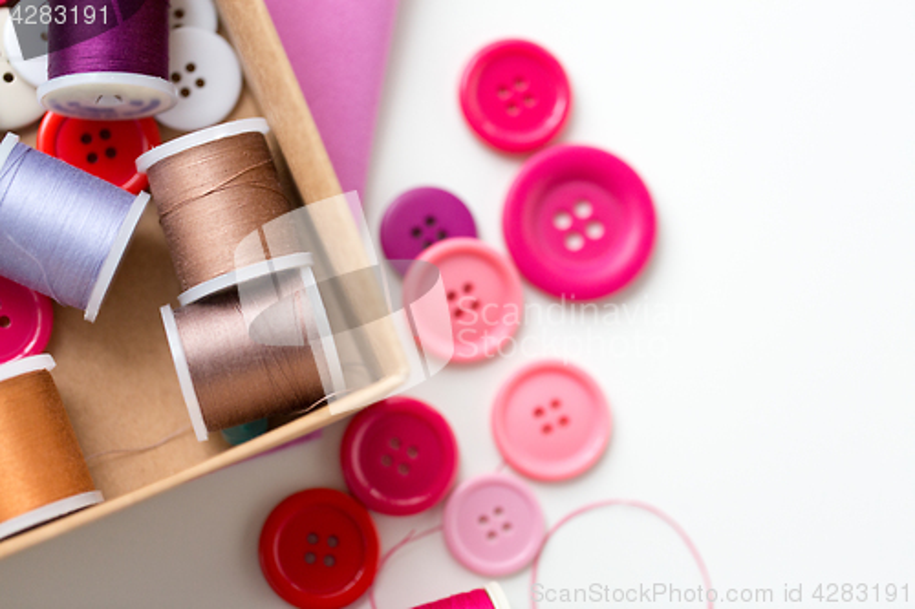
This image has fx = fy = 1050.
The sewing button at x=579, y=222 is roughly 1.2 inches across.
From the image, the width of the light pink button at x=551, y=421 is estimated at 0.9 inches.
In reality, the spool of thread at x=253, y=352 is 1.1 inches wide.
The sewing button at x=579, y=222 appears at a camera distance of 8.7 inches.
